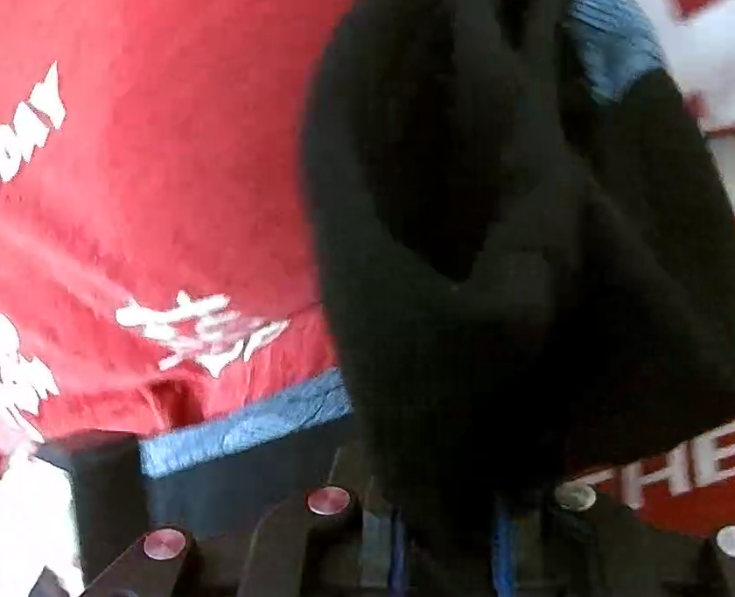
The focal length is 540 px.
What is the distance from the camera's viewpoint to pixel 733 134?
0.244 meters

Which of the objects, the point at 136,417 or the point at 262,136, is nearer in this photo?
the point at 262,136

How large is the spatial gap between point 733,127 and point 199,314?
37.7 centimetres

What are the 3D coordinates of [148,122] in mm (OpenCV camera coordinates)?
(-129, -97, 280)

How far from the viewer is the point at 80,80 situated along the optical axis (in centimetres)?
27.6

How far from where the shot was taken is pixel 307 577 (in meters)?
0.068

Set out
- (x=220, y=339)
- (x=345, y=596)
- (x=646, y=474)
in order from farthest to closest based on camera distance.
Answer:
(x=220, y=339) → (x=646, y=474) → (x=345, y=596)

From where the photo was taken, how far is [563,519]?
76 millimetres

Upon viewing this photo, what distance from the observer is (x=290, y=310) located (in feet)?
1.270

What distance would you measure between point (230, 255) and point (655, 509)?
27.5 centimetres

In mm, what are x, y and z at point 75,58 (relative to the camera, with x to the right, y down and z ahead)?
(-183, -139, 268)

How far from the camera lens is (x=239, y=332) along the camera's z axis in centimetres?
42.4

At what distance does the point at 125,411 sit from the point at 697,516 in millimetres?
543

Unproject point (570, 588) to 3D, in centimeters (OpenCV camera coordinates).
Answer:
(2.9, 4.4, 6.8)

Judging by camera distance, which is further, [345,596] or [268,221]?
[268,221]

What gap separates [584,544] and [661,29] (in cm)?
21.3

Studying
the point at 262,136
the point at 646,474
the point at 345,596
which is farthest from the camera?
the point at 262,136

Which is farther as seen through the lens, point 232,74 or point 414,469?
point 232,74

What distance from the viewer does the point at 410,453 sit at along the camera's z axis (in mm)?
75

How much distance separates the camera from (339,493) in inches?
3.40

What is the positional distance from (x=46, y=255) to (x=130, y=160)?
0.160 meters

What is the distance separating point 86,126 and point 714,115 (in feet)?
1.192

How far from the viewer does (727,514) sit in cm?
18.1
